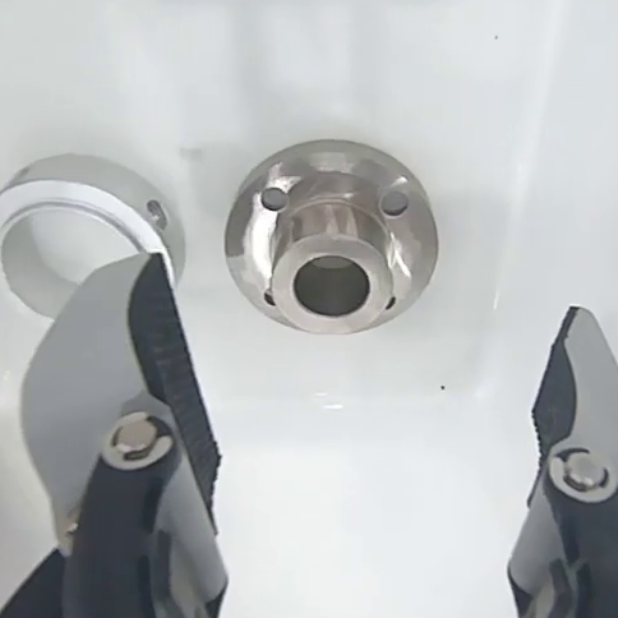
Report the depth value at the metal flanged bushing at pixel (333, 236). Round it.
14 cm
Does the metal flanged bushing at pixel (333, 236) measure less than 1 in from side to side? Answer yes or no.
no
